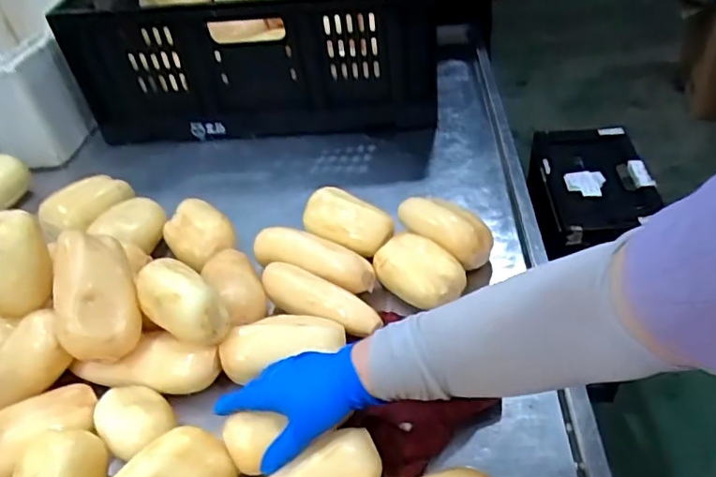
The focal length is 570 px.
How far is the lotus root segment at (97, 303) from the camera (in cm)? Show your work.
Endpoints: (97, 235), (97, 360)
Actual size ≈ 13.3 cm
Size in the image = 360 − 235 = 125 px
Depth = focal length × actual size / size in the image = 570 × 13.3 / 125 = 60.6 cm
